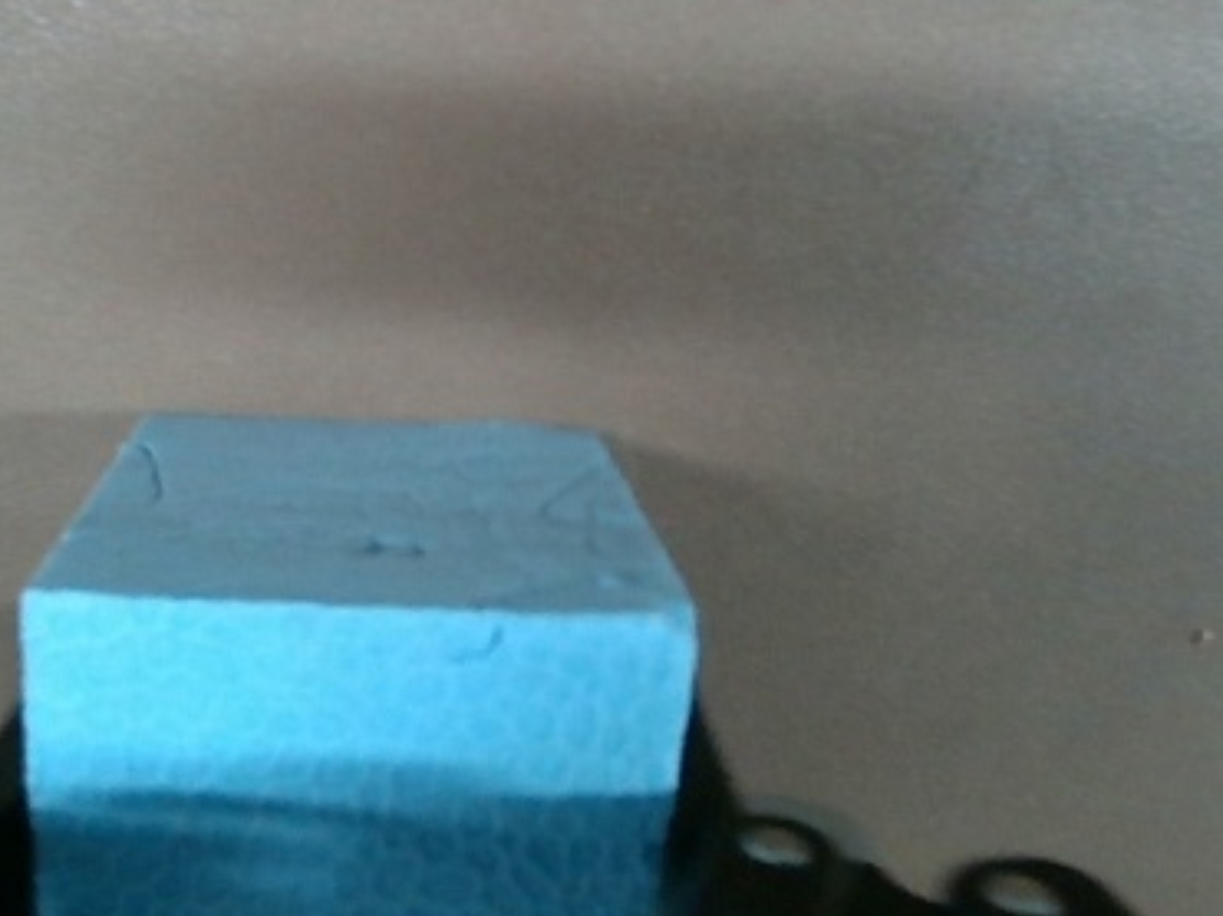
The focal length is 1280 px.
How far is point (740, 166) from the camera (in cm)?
16.5
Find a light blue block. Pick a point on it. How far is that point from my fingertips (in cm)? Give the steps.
Where the fingertips would meet: at (368, 767), depth ≈ 16.4 cm
Light blue block: at (360, 673), depth ≈ 11.4 cm
Forward = object depth − fingertip depth = 11.4 − 16.4 = -5.0 cm
Right of the fingertips ≈ 0.2 cm
Down from the fingertips ≈ -2.7 cm
Total distance = √(forward² + right² + down²) = √((-5.0)² + 0.2² + (-2.7)²) = 5.7 cm
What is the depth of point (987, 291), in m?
0.170
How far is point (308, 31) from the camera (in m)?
0.159
